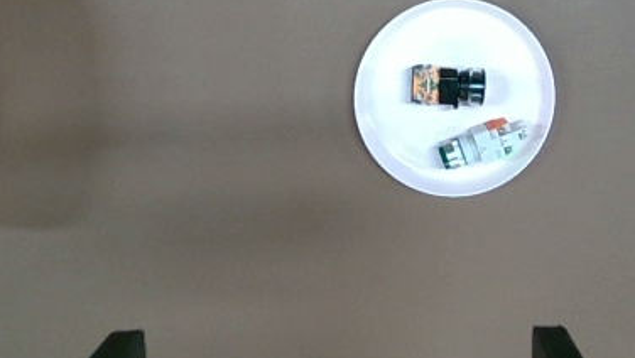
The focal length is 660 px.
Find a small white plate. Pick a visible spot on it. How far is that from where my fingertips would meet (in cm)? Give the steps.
Where the fingertips would meet: at (338, 340), depth ≈ 16.4 cm
Small white plate: at (458, 32), depth ≈ 60.9 cm
Forward = object depth - fingertip depth = 60.9 - 16.4 = 44.5 cm
Right of the fingertips ≈ 8.2 cm
Down from the fingertips ≈ -12.4 cm
Distance = sqrt(forward^2 + right^2 + down^2) = sqrt(44.5^2 + 8.2^2 + (-12.4)^2) = 46.9 cm
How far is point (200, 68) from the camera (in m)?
0.623
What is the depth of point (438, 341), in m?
0.653
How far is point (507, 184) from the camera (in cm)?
63.1
